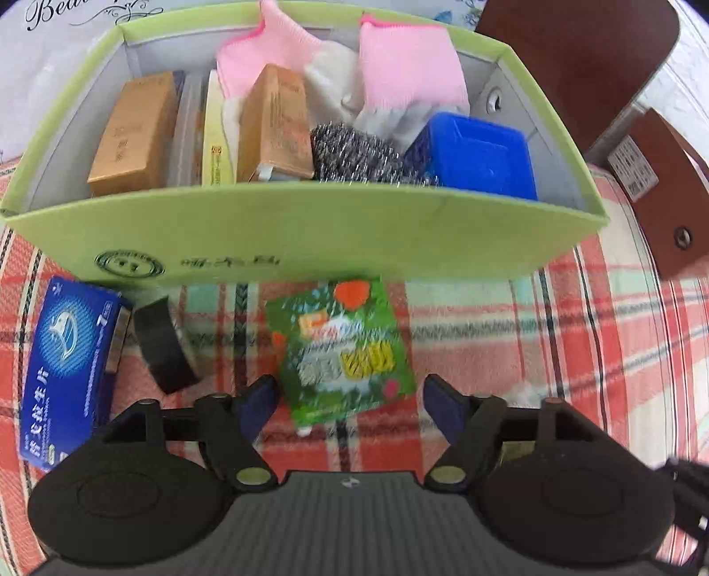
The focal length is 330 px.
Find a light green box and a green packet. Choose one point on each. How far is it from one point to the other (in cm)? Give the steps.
Light green box: at (310, 231), depth ≈ 12.0 cm
Green packet: at (344, 350), depth ≈ 14.9 cm
Offset in the image plane ≈ 5.0 cm
Depth offset = 14.9 - 12.0 = 2.9 cm
Distance = sqrt(offset in the image plane^2 + depth offset^2) = sqrt(5.0^2 + 2.9^2) = 5.8 cm
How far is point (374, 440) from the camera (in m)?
0.159
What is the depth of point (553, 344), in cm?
19.9
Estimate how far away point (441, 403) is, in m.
0.118
